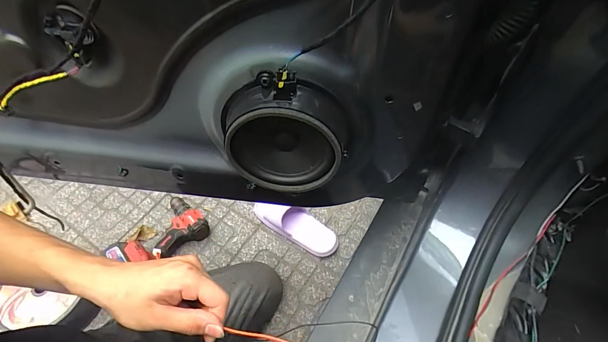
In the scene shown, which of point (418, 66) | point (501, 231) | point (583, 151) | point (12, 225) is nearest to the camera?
point (418, 66)

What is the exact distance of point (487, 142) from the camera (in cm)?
42.4

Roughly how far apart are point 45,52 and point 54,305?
62.5cm

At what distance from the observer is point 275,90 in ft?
1.022

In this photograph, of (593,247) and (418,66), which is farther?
(593,247)

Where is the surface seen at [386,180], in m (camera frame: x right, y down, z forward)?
(0.104, 0.012, 0.424)

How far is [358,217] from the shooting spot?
957 millimetres

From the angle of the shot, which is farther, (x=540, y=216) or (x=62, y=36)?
(x=540, y=216)

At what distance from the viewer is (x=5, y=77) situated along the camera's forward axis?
14.98 inches

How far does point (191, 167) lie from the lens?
438 millimetres

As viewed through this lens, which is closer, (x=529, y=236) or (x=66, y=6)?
(x=66, y=6)

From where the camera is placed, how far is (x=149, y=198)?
3.219 feet

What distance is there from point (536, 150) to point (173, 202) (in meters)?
0.855

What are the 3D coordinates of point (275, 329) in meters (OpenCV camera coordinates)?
(-0.068, 0.370, 0.760)

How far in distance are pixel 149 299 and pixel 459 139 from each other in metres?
0.453

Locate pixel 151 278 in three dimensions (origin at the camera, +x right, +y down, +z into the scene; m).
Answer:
(-0.134, 0.094, 0.279)

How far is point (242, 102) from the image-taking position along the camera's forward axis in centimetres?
33.9

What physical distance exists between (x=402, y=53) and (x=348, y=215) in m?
0.718

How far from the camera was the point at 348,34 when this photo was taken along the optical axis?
0.251m

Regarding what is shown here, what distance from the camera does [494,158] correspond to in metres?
0.417

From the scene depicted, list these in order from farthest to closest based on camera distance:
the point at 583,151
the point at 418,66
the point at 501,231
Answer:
the point at 501,231
the point at 583,151
the point at 418,66

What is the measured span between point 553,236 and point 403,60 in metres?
0.333

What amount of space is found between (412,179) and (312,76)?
1.110 feet
